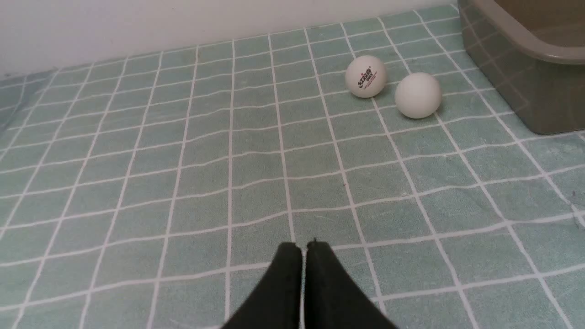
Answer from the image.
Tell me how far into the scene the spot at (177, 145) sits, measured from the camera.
0.399 m
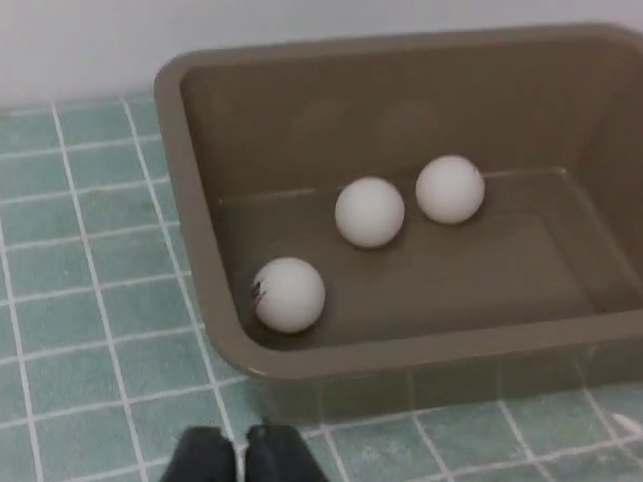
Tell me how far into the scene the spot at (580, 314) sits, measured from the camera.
0.567 m
